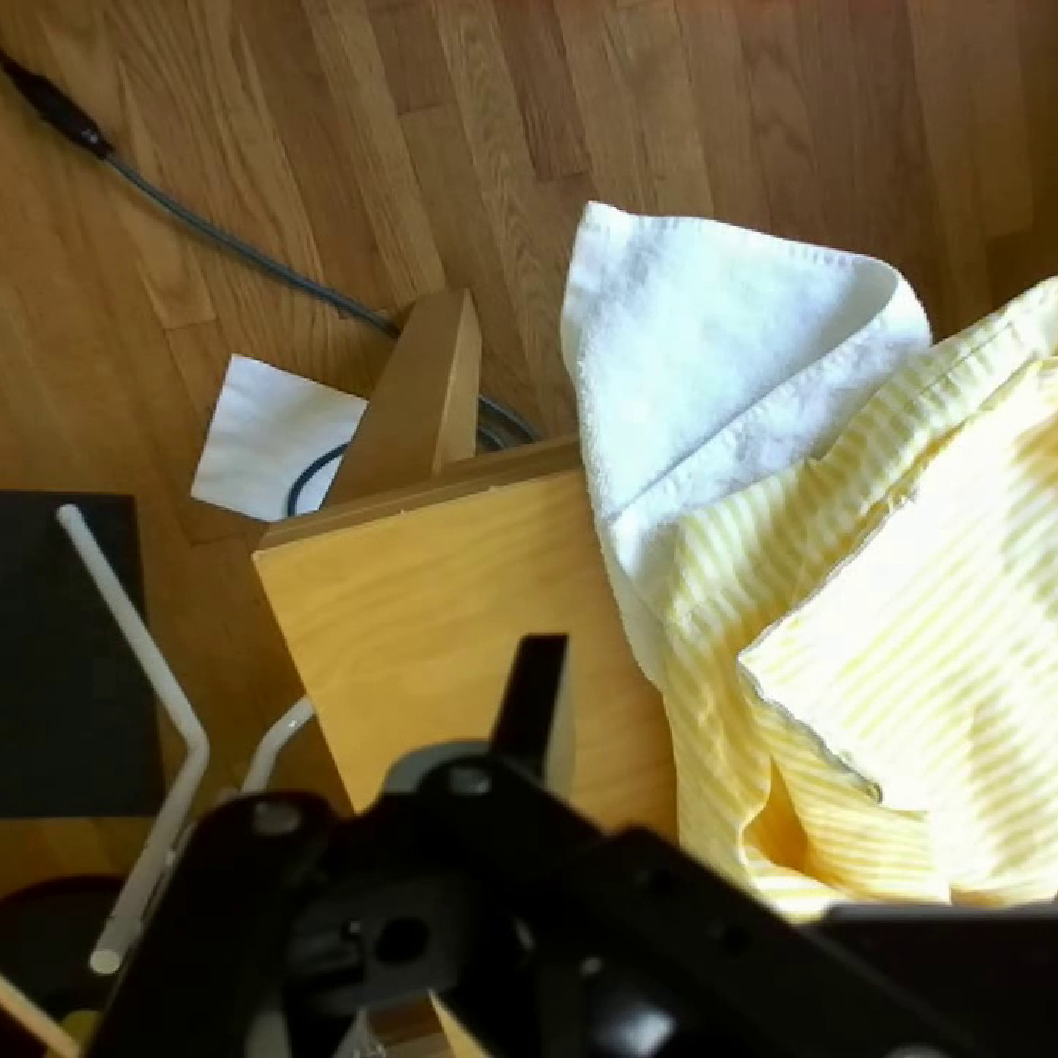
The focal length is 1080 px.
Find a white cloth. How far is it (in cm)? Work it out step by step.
Pixel: (287, 416)
Edge pixels: (254, 516), (300, 377)
Size in the image = sqrt((300 - 254)**2 + (516 - 377)**2) = 146 px
True size ~ 16.0 cm
Distance = focal length * true size / size in the image = 1080 * 16.0 / 146 = 118.4 cm
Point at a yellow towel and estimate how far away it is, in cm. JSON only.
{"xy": [1045, 509], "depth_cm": 42.6}
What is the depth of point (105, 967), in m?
0.693
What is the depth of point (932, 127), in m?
1.118
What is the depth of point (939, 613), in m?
0.414
